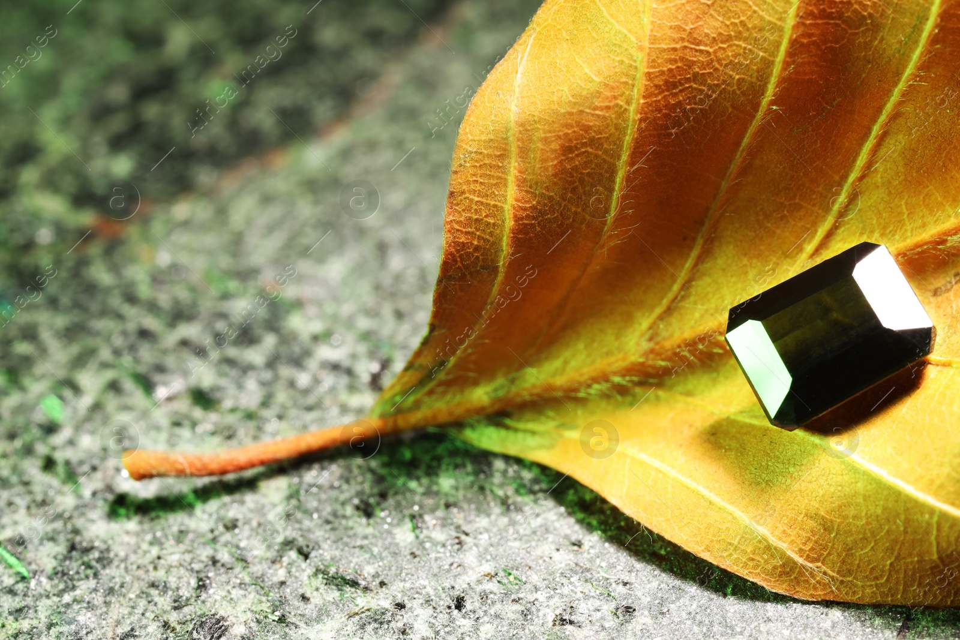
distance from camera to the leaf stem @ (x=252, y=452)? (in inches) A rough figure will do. Maybe 2 inches.
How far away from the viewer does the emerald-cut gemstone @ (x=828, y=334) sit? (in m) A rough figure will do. That's 0.04 meters.
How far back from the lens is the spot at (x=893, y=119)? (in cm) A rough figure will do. Estimated at 4 centimeters.
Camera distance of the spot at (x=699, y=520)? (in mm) 41 millimeters, roughly.
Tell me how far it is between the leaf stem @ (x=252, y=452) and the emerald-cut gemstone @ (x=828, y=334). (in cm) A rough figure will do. My estimate is 3 centimeters.
